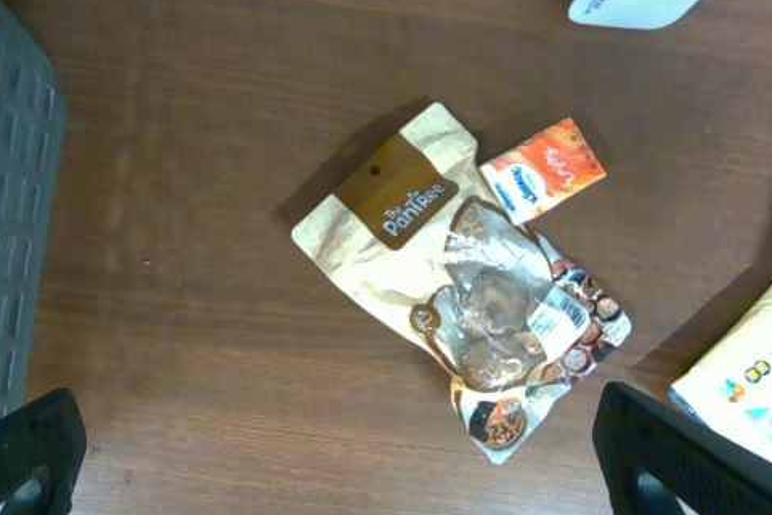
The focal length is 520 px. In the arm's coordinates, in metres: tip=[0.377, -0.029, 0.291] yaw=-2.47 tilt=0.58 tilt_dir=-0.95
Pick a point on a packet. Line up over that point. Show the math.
Packet: at (411, 238)
Where the gripper would land: (325, 325)
Gap right in the image ~ 0.058 m
Gap up in the image ~ 0.062 m
Image right, in the arm's axes = (cos(yaw), sin(yaw)) = (cos(-2.47), sin(-2.47)) = (-0.783, -0.622)
Image up, in the arm's axes = (-sin(yaw), cos(yaw)) = (0.622, -0.783)
Move = gap right * image right + gap up * image up = 0.058 * (-0.783, -0.622) + 0.062 * (0.622, -0.783) = (-0.007, -0.085) m
New position = tip + move = (0.377, -0.029) + (-0.007, -0.085) = (0.370, -0.114) m
Distance to move = sqrt((-0.007)**2 + (-0.085)**2) = 0.085 m
Lined up before the move (within 0.02 m)? 0.085 >= 0.02, so no
